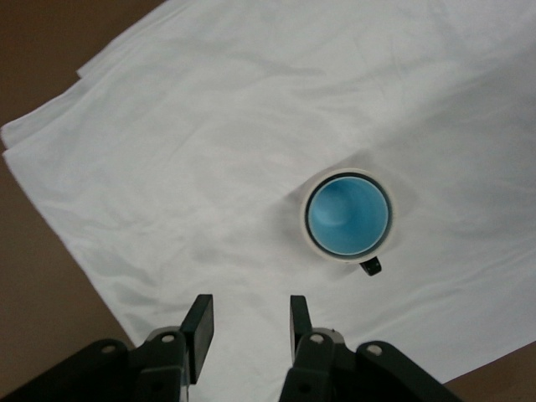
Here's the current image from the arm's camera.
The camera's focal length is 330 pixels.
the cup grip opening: 0.097 m
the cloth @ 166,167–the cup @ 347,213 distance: 0.222 m
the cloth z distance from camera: 0.387 m
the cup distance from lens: 0.386 m
